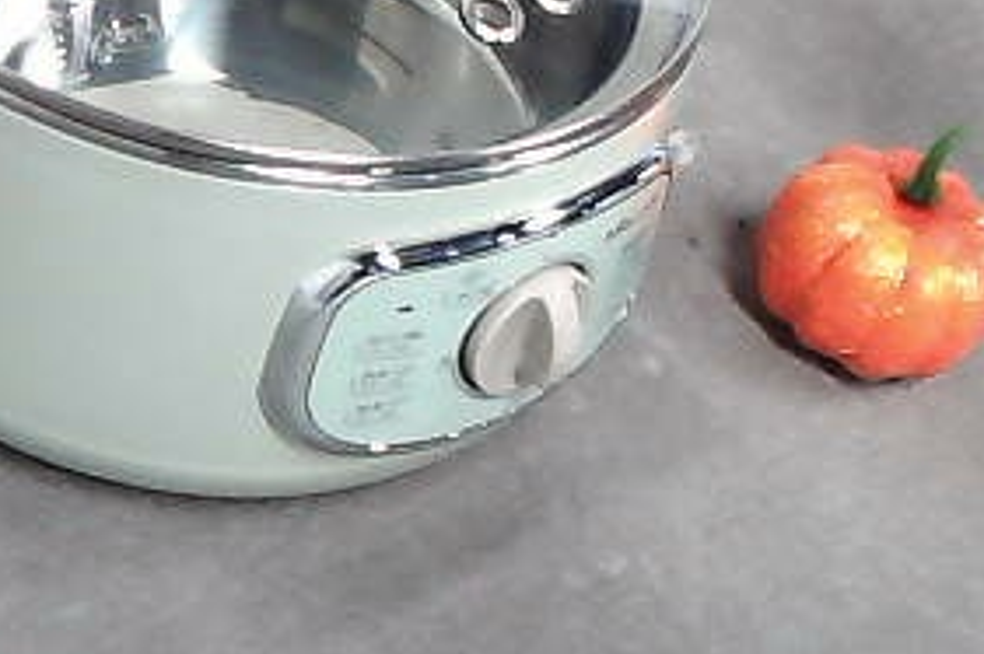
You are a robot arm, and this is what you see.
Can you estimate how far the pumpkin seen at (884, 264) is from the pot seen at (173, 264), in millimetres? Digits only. 246
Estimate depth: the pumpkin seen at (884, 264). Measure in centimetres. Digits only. 50.2
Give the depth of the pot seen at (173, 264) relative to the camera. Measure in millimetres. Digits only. 348
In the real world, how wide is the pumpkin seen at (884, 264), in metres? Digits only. 0.081
